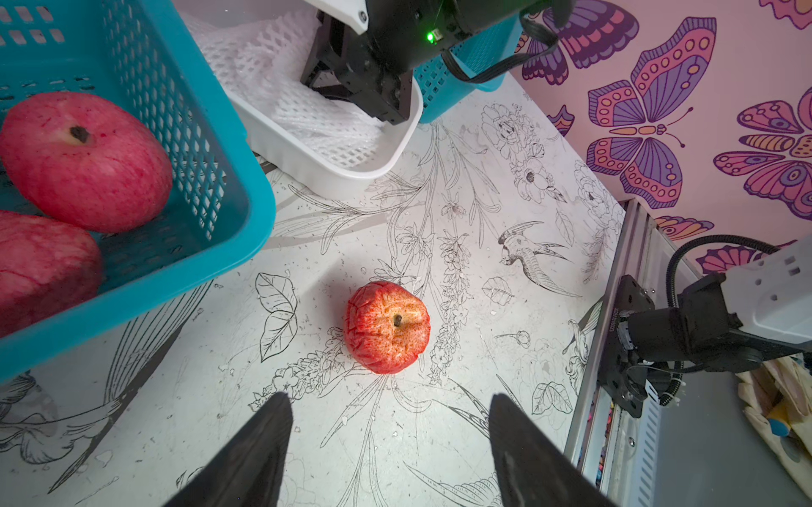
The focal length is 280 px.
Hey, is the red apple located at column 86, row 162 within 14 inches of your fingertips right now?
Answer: Yes
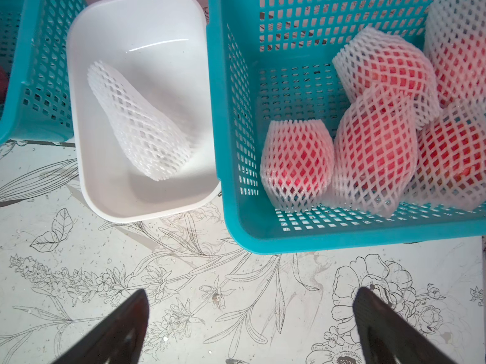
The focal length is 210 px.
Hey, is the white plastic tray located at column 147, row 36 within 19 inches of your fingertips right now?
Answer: Yes
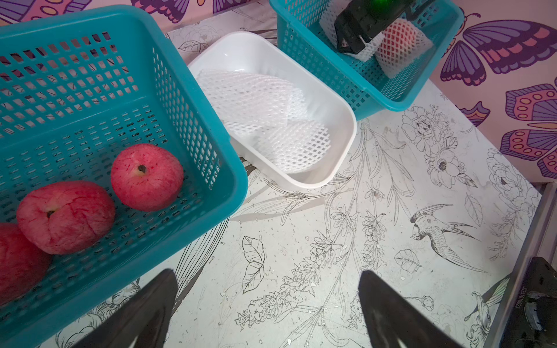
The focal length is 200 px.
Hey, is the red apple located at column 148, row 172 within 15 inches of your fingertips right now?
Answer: Yes
